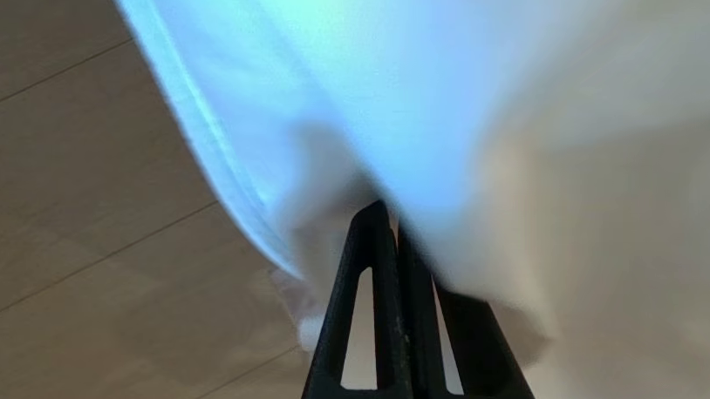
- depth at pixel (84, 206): 656mm
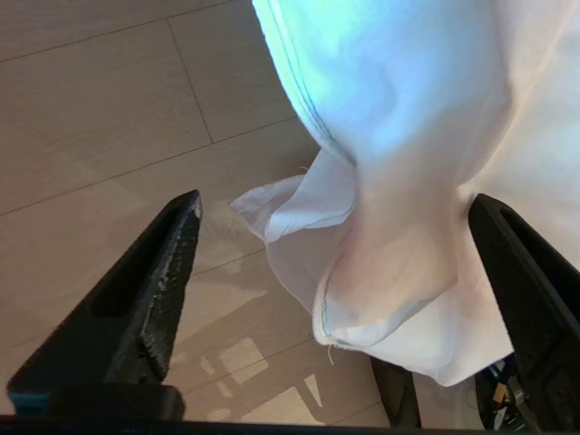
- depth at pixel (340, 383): 837mm
